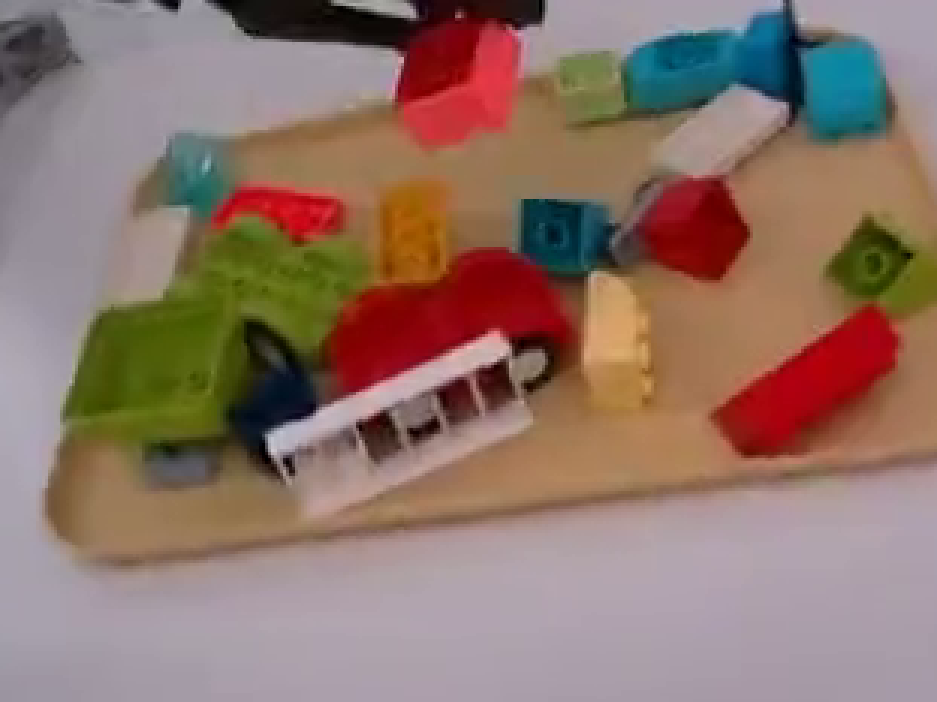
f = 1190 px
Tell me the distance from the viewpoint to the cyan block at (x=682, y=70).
574 mm from the camera.
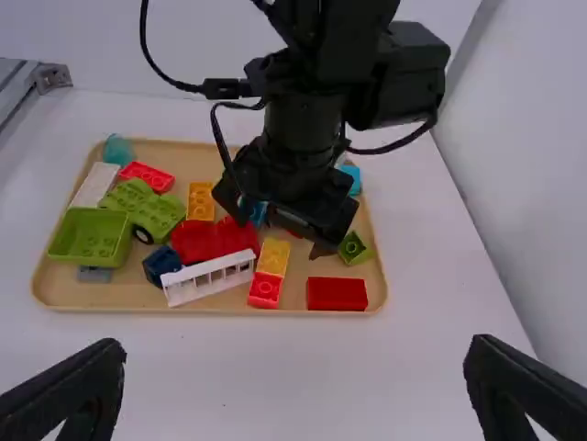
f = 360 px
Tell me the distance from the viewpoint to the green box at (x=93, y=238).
390 mm from the camera.
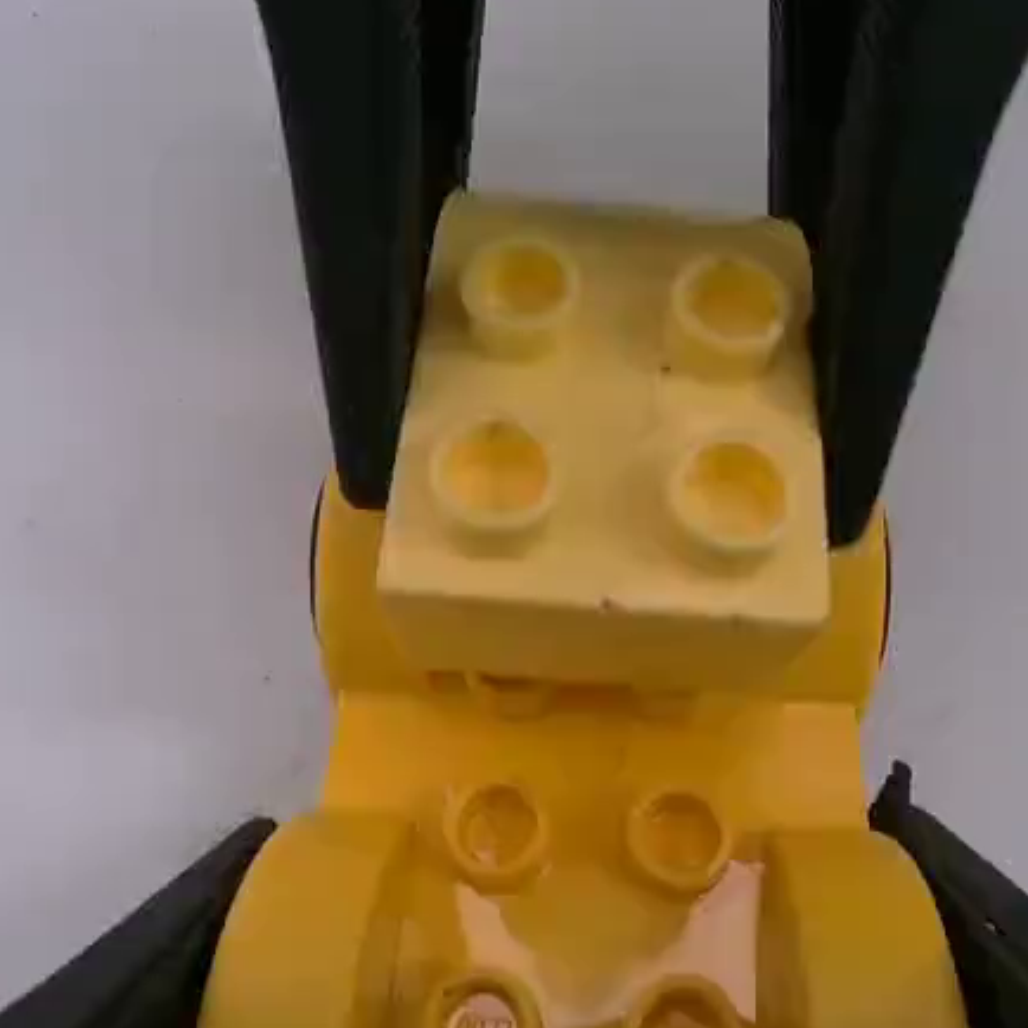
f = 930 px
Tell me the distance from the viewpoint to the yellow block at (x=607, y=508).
68 mm from the camera.
